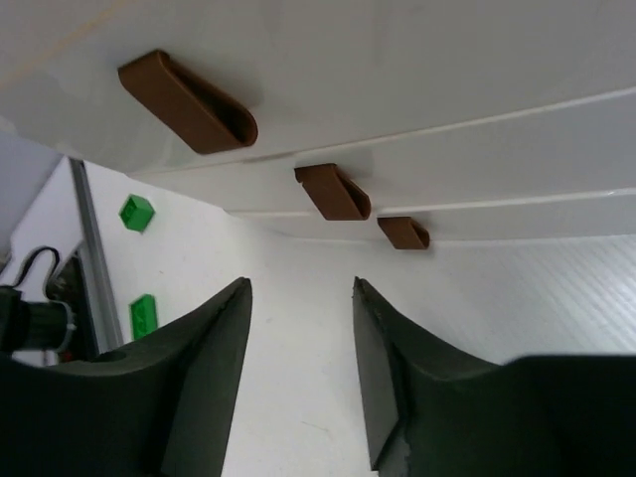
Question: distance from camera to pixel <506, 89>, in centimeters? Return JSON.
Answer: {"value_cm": 10}

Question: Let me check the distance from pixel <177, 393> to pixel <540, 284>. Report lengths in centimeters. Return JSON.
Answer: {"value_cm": 22}

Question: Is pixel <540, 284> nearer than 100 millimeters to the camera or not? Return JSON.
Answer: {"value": false}

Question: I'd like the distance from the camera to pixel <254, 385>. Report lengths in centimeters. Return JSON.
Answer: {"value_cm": 33}

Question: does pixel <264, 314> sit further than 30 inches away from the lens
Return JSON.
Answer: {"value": false}

